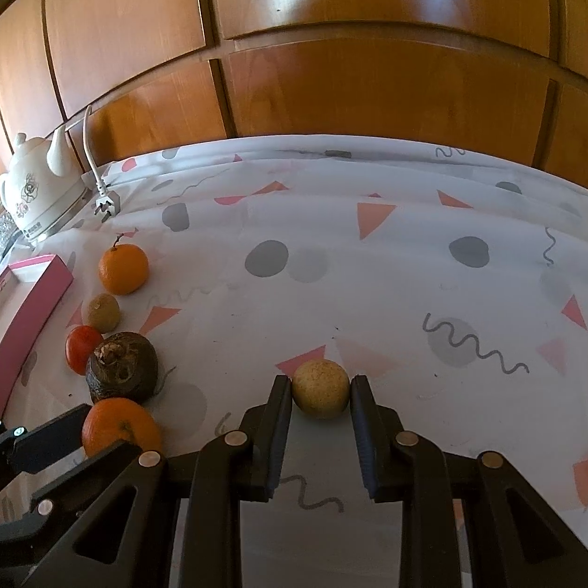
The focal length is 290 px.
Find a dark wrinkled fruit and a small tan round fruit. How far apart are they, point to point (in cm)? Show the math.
Dark wrinkled fruit: pixel (122, 367), depth ≈ 11.6 cm
Small tan round fruit: pixel (321, 389), depth ≈ 10.7 cm
Difference across the image ≈ 9.9 cm
Depth difference = 11.6 − 10.7 = 0.9 cm
Distance = √(difference across the image² + depth difference²) = √(9.9² + 0.9²) = 9.9 cm
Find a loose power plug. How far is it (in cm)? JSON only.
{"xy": [107, 204], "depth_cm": 26.1}
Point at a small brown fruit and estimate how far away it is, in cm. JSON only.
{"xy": [102, 312], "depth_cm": 14.5}
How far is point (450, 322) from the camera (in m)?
0.146
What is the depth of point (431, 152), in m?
0.254
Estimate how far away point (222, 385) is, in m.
0.133
